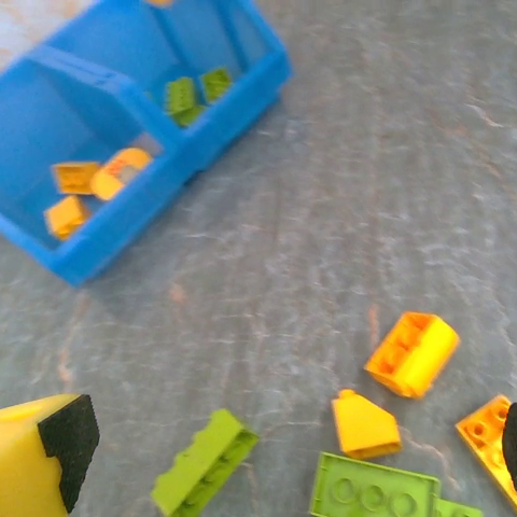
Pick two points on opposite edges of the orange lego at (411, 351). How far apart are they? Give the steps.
Physical span ~ 3.9 cm
Edge pixels: (388, 334), (439, 371)
Span in pixels = sqrt((439 - 388)**2 + (371 - 334)**2) = 63 px
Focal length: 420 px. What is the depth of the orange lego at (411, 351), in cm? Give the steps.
Distance from the camera = focal length * physical span / span in pixels = 420 * 3.9 / 63 = 26.0 cm
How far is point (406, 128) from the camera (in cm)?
39.3
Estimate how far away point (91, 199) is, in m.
0.464
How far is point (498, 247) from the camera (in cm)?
30.3
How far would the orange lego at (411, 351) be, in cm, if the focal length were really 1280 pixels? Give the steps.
Distance from the camera = focal length * physical span / span in pixels = 1280 * 3.9 / 63 = 79.2 cm
